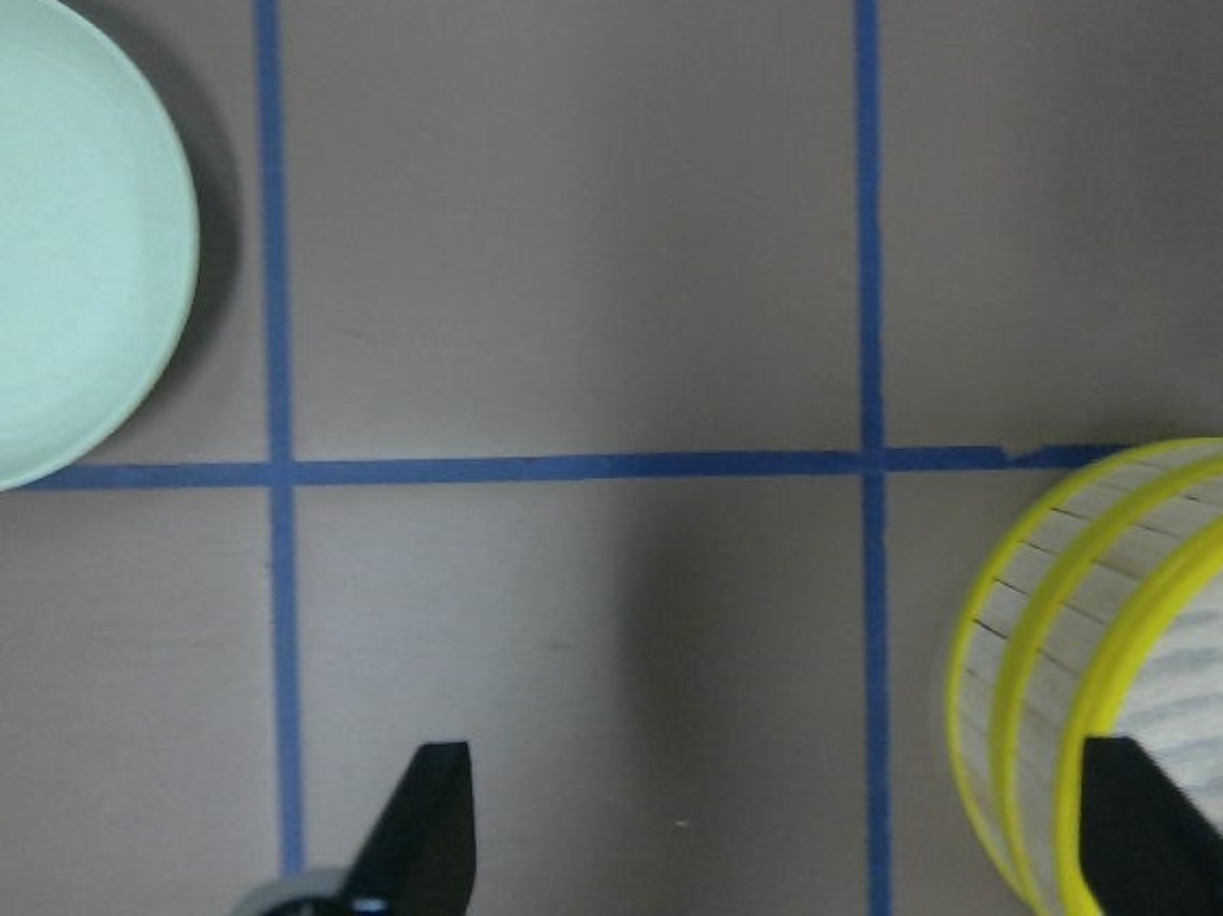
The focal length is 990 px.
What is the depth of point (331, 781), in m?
0.408
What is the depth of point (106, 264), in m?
0.398
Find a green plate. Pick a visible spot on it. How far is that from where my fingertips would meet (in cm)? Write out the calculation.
Where the fingertips would meet: pixel (769, 760), depth ≈ 16.0 cm
Green plate: pixel (97, 196), depth ≈ 39.8 cm
Ahead = object depth − fingertip depth = 39.8 − 16.0 = 23.8 cm
Right of the fingertips ≈ -25.2 cm
Down from the fingertips ≈ -14.0 cm
Distance = √(ahead² + right² + down²) = √(23.8² + (-25.2)² + (-14.0)²) = 37.4 cm
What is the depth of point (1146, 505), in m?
0.343
